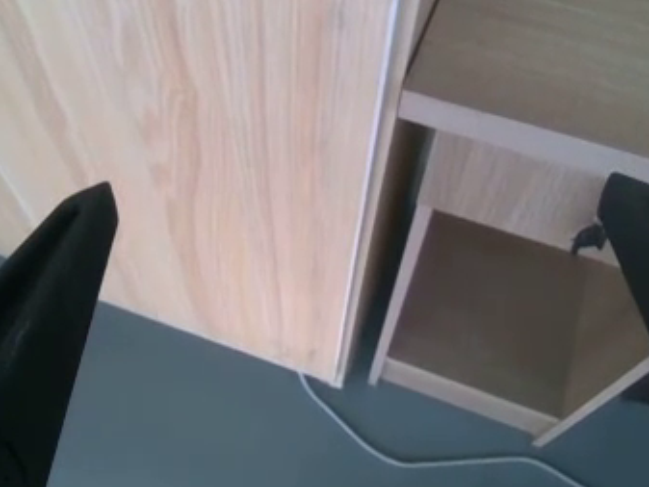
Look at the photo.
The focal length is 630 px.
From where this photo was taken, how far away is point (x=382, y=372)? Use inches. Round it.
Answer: ~38 in
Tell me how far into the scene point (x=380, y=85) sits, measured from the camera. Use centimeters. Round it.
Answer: ~42 cm
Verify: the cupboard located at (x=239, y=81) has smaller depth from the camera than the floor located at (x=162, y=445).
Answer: yes
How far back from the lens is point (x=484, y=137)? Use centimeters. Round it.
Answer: ~43 cm
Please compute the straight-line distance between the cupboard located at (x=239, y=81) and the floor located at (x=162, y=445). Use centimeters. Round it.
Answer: ~70 cm
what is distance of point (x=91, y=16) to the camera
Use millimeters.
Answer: ~450 mm
